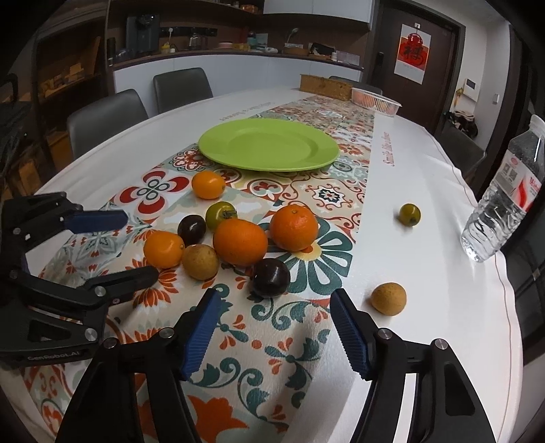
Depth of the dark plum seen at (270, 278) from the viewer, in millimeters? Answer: 135 millimeters
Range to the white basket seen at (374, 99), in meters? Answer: 0.724 meters
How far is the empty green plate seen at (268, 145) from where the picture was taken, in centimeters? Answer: 31.6 centimeters
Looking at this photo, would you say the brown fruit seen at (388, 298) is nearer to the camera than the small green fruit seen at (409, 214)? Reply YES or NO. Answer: YES
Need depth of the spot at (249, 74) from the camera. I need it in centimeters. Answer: 139.1 centimeters
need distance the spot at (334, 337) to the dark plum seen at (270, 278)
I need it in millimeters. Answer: 62 millimeters
